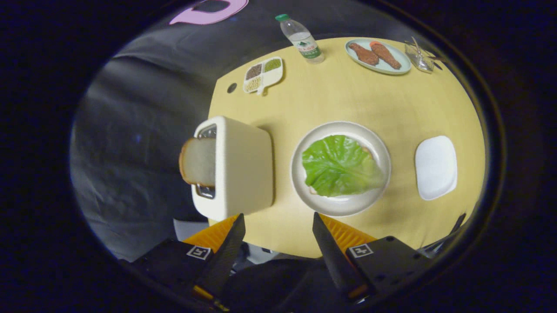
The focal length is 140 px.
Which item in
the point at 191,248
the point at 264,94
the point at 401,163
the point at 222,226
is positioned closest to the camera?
the point at 191,248

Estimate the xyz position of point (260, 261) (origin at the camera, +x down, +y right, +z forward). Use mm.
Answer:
(709, -135, 680)

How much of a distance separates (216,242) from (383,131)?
0.341 m

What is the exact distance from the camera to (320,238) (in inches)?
4.37

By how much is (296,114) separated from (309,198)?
0.235 m

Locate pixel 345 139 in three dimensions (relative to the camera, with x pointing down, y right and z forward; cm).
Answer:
(-5.4, 13.0, 26.9)

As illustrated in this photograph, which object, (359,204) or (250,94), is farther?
(250,94)

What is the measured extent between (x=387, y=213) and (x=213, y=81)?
3.077ft

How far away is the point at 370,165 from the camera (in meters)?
0.240

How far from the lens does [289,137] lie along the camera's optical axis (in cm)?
35.2

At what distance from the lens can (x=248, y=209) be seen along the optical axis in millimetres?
272

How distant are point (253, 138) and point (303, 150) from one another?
0.113 metres

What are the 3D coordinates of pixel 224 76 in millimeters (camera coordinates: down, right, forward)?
(-494, -287, 551)

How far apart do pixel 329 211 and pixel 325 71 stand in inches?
16.53

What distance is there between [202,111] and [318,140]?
0.660 m

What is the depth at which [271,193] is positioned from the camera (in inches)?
13.71

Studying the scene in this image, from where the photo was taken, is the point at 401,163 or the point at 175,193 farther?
the point at 175,193

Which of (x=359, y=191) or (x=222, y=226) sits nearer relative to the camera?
(x=222, y=226)

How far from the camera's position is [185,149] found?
213 mm

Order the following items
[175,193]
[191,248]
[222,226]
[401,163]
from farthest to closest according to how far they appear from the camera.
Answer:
1. [175,193]
2. [401,163]
3. [222,226]
4. [191,248]

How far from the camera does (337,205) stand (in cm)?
27.6

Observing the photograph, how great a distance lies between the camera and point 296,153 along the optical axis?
31.2cm

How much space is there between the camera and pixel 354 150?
256 mm
